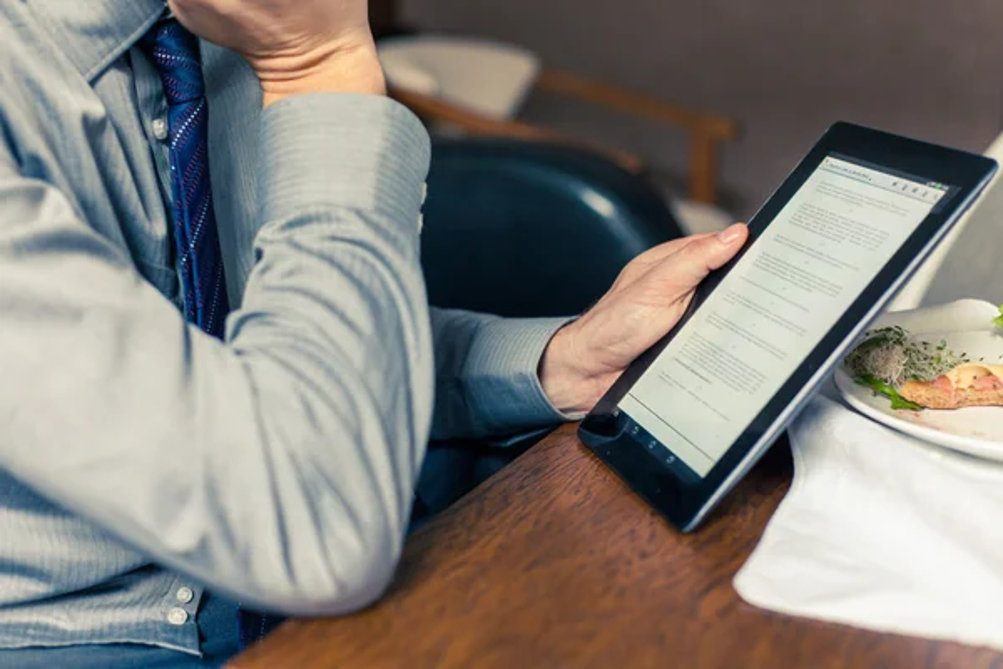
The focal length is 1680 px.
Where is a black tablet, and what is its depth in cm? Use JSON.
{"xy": [778, 315], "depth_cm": 98.4}
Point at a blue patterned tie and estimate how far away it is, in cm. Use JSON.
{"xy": [193, 206], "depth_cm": 104.0}
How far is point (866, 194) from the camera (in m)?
0.986
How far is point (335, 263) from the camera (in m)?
0.910
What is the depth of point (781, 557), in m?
0.929
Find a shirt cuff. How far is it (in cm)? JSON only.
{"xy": [343, 156], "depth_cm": 93.6}
